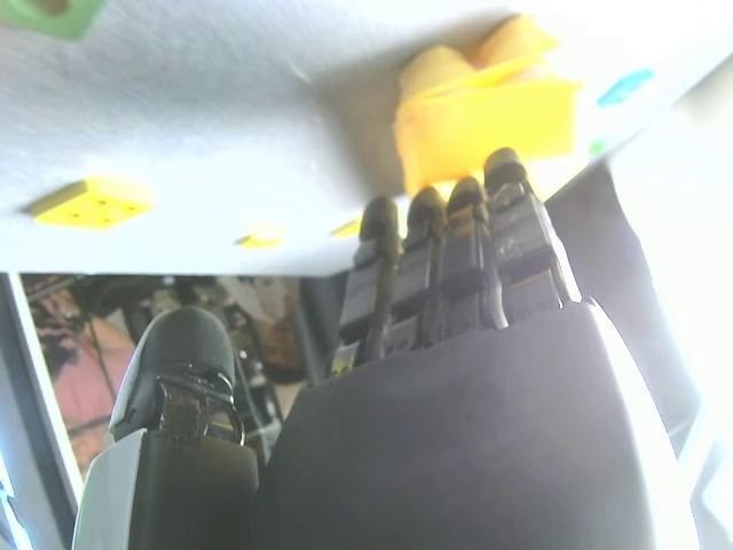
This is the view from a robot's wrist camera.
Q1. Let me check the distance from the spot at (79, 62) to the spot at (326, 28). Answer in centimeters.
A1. 8.2 cm

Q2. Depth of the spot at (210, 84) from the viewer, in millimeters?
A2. 146 mm

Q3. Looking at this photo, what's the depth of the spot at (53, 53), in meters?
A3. 0.109 m

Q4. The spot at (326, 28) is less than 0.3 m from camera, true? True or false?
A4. True

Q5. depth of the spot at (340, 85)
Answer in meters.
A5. 0.175 m

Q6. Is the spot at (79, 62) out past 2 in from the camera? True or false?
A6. True

